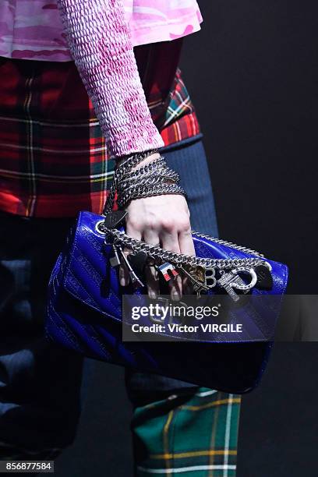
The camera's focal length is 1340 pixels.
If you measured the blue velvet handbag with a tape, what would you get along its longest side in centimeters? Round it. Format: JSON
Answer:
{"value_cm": 31}
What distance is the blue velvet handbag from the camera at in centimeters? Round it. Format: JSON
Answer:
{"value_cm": 178}
